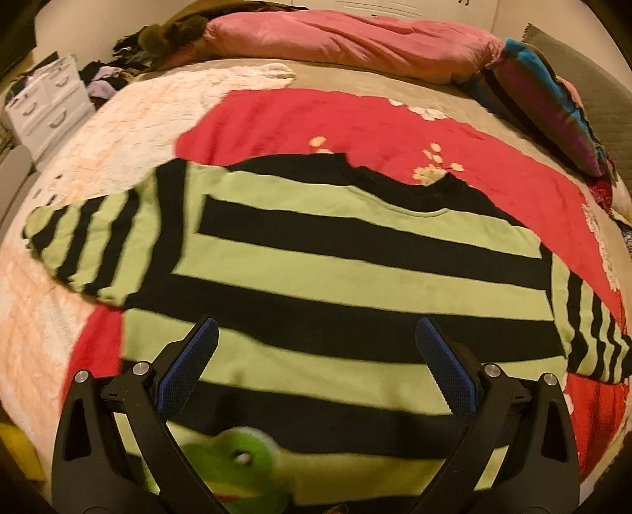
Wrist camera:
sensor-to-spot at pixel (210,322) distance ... 104 millimetres
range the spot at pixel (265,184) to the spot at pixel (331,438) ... 229 millimetres
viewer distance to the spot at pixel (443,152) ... 301 millimetres
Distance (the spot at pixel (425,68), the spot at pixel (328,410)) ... 746 millimetres
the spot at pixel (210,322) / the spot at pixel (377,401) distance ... 120 millimetres
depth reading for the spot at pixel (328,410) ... 129 millimetres
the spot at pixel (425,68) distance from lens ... 470 millimetres
